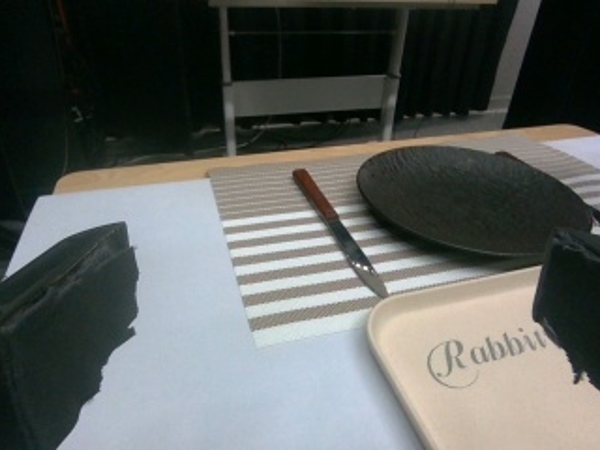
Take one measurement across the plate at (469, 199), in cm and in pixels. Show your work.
Actual size ≈ 20.4 cm
Edge pixels: (357, 174), (589, 227)
Size in the image = √((589 − 357)² + (227 − 174)²) = 238 px
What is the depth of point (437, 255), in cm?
33.1
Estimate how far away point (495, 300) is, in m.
0.287
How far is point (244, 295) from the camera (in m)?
0.290
